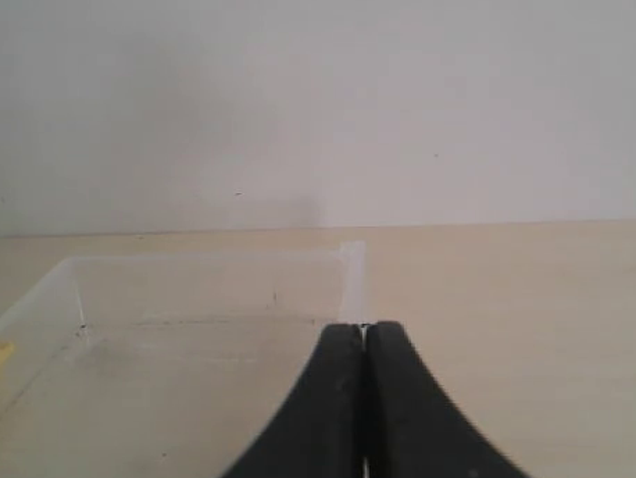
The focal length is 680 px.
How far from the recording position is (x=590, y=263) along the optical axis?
61.5 cm

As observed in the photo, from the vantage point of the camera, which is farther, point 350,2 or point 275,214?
point 275,214

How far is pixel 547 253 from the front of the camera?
25.02 inches

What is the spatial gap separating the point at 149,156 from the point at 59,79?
0.109m

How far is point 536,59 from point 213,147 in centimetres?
32.2

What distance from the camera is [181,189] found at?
710mm

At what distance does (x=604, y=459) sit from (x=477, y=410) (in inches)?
3.11

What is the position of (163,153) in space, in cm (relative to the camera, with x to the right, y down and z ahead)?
(-15.5, -8.6, 69.0)

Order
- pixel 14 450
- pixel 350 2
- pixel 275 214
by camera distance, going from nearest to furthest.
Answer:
pixel 14 450, pixel 350 2, pixel 275 214

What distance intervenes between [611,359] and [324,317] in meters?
0.213

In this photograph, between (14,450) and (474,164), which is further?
(474,164)

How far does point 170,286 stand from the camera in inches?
21.74

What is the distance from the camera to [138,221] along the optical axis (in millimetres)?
733

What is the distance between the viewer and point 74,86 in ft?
2.169

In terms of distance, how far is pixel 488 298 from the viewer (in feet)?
1.865

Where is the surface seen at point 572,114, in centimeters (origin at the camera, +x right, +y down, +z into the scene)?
(24.2, -11.8, 63.5)

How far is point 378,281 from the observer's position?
1.987ft

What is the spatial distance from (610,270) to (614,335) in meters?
0.105

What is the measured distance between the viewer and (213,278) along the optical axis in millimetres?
541

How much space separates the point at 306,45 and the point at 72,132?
250 millimetres

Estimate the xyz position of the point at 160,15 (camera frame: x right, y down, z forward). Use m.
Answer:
(-0.143, -0.203, 0.618)

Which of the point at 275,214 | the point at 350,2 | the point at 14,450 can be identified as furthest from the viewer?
the point at 275,214
